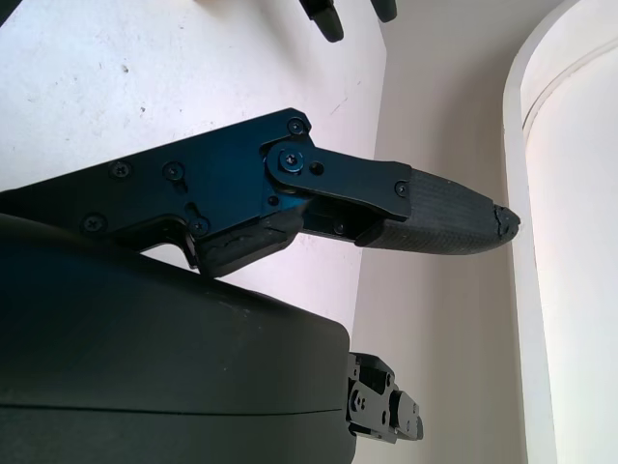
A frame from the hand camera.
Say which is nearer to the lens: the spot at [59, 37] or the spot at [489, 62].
The spot at [59, 37]
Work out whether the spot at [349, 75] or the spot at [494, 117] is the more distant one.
The spot at [494, 117]
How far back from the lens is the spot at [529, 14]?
1237 millimetres
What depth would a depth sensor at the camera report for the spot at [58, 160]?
206 millimetres
